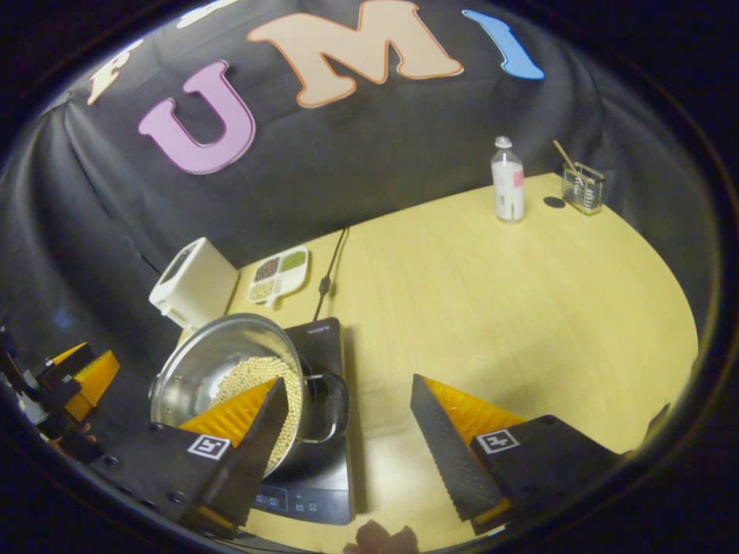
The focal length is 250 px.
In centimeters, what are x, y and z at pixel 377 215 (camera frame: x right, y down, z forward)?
(2.2, -16.9, 58.7)

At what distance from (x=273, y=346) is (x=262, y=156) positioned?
42.9 cm

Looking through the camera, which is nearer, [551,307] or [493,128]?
[551,307]

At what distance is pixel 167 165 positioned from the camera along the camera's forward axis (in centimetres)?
36.6

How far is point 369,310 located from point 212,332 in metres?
0.249

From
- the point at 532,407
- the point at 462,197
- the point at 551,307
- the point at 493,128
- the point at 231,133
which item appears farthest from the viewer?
the point at 462,197

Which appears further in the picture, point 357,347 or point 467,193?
point 467,193

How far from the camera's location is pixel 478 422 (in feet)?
0.276

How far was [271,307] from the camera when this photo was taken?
0.476 metres

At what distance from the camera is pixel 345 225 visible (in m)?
0.596

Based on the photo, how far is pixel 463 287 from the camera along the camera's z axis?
0.375 m

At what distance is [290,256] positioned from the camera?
1.844 feet

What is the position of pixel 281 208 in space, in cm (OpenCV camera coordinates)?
(-20.2, -18.4, 53.1)

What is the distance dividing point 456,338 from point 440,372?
0.059 m

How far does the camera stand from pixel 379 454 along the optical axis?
0.746ft

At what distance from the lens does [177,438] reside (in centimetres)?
5.1

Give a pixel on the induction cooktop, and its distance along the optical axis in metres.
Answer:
[327,338], 0.310 metres

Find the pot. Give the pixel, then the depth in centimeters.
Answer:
(208, 354), 28.5 centimeters

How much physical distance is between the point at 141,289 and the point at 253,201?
43.6 centimetres
